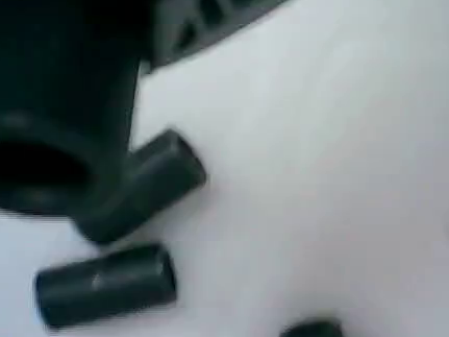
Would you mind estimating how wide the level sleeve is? 3.3cm
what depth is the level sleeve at 25.2cm
